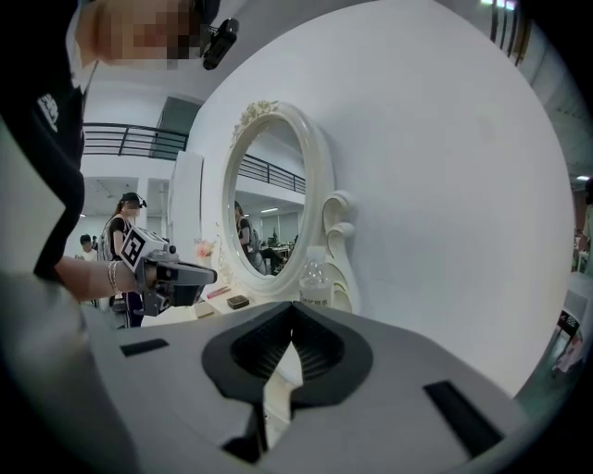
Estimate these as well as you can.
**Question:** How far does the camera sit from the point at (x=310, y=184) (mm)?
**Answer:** ~293 mm

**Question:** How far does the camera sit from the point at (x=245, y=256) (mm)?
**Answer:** ~563 mm

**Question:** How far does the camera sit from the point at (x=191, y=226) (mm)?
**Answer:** ~1094 mm

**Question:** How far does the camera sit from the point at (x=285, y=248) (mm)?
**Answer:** ~415 mm

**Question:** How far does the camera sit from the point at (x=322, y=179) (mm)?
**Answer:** ~277 mm

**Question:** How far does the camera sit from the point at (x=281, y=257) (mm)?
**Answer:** ~428 mm

